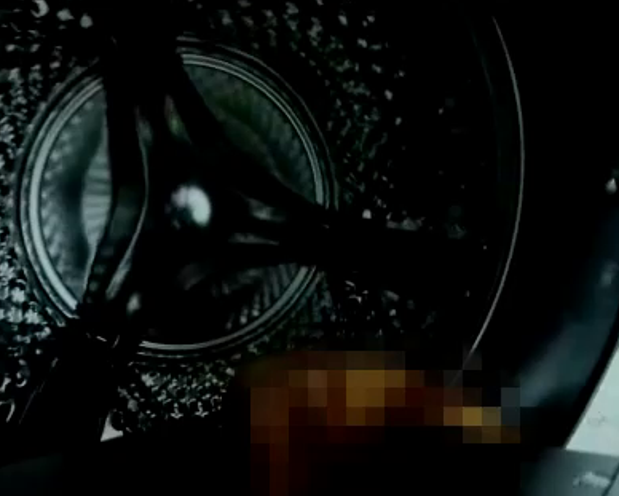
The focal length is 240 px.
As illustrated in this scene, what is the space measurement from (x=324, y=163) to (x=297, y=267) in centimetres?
21.2

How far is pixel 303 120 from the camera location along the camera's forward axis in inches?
17.59

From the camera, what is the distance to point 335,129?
419 mm

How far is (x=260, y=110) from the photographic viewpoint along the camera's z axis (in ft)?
1.353

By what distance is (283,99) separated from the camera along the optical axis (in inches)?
16.53

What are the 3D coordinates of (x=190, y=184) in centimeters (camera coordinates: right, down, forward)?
(-19.6, -11.3, 38.8)

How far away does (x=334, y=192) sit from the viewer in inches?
18.84

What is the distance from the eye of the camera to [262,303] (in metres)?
0.456

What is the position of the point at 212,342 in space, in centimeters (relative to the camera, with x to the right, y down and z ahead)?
(-17.7, 16.5, 39.3)

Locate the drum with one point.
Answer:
(176,204)

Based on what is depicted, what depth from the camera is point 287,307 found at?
46.7cm

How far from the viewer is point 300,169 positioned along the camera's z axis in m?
0.475
